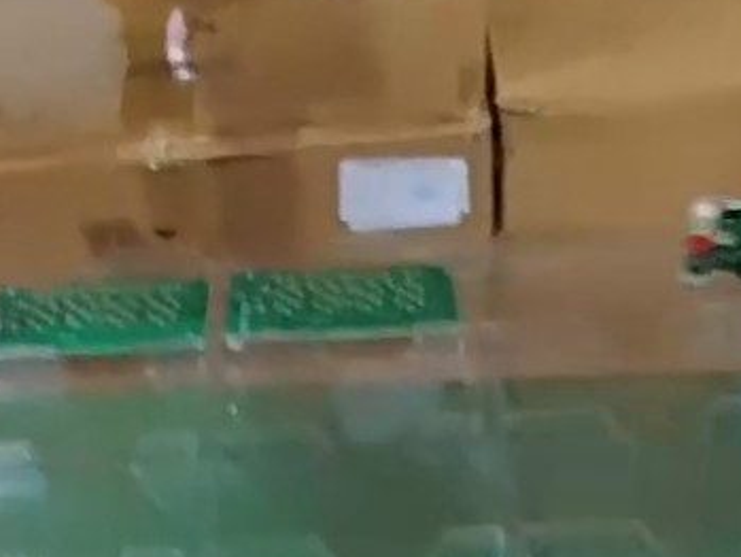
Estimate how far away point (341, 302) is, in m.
0.66
